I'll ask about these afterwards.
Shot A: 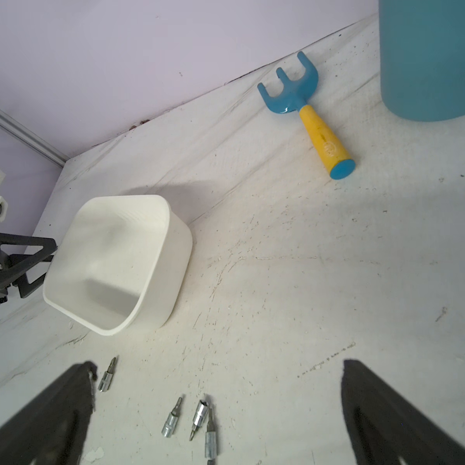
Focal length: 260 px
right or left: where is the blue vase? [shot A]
right
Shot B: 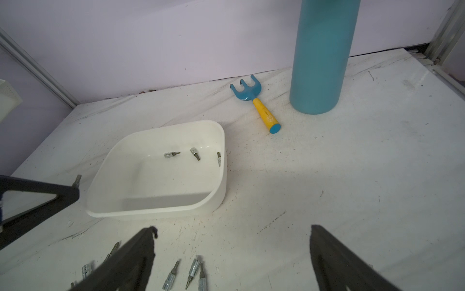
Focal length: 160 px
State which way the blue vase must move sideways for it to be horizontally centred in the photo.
left
